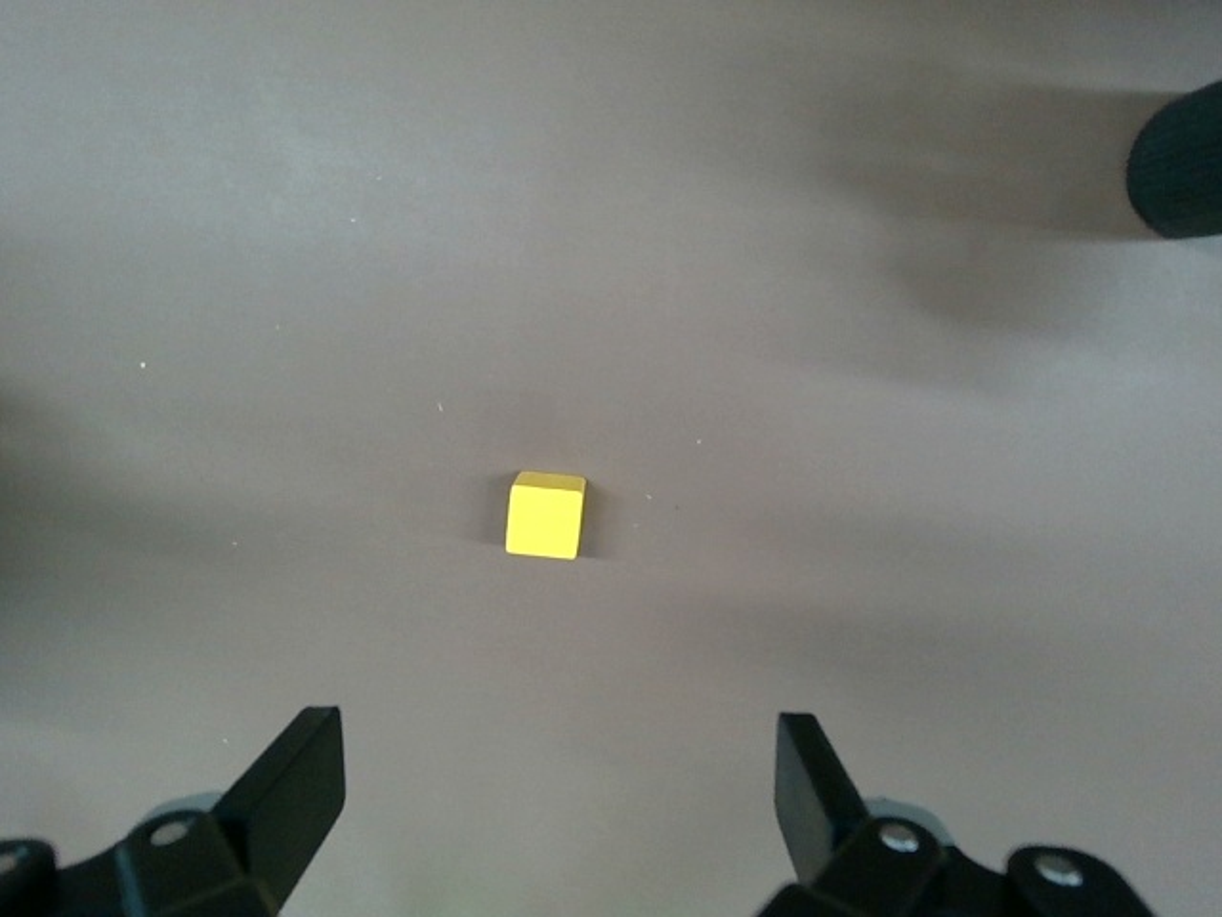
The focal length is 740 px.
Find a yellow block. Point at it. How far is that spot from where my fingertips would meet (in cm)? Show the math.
Where the fingertips would meet: pixel (567, 730), depth ≈ 16.4 cm
Yellow block: pixel (545, 516), depth ≈ 51.4 cm
Ahead = object depth − fingertip depth = 51.4 − 16.4 = 35.0 cm
Right of the fingertips ≈ -3.8 cm
Down from the fingertips ≈ -2.1 cm
Distance = √(ahead² + right² + down²) = √(35.0² + (-3.8)² + (-2.1)²) = 35.3 cm
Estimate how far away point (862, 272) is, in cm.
52.6
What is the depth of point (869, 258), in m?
0.524
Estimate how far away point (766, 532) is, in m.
0.564
